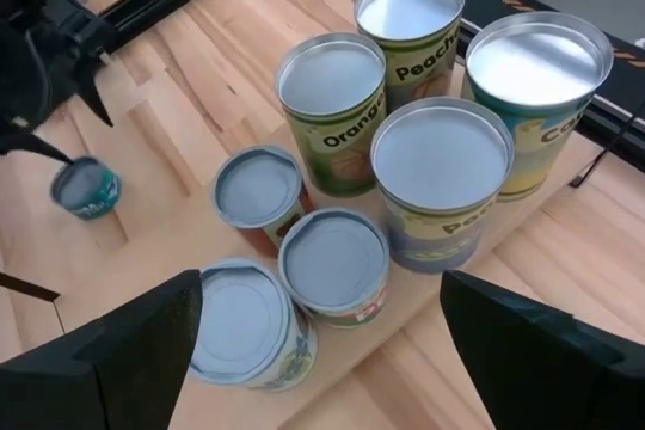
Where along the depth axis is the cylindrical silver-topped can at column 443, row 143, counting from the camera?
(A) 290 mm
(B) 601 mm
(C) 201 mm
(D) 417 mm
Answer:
C
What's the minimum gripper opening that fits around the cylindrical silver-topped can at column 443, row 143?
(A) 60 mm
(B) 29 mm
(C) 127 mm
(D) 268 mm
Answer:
A
